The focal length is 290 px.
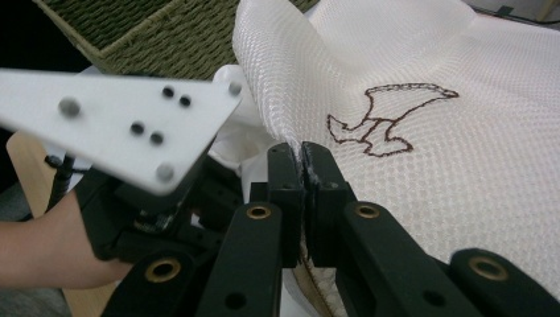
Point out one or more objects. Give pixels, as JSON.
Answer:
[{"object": "mesh fabric", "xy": [428, 164]}]

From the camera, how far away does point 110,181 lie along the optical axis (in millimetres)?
133

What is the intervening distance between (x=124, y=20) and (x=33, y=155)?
0.852ft

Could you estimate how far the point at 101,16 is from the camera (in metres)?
0.461

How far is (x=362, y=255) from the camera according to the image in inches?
2.45

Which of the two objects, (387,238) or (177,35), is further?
(177,35)

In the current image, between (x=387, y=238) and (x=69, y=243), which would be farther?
(x=69, y=243)

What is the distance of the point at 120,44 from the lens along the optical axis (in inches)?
11.02

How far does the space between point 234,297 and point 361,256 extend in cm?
2.9

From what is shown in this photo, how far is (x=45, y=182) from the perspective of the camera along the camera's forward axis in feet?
1.261

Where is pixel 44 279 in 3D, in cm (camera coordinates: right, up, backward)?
(-14.7, -7.6, -17.8)

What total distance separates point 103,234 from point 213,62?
0.911 ft

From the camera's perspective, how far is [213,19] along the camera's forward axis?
334 mm

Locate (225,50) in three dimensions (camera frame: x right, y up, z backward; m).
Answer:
(-0.069, 0.136, -0.363)

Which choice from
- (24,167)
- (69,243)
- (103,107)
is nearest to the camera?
(103,107)

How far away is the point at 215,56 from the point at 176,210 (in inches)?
10.47

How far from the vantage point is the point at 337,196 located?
7.9 centimetres

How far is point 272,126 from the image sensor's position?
13.5 centimetres
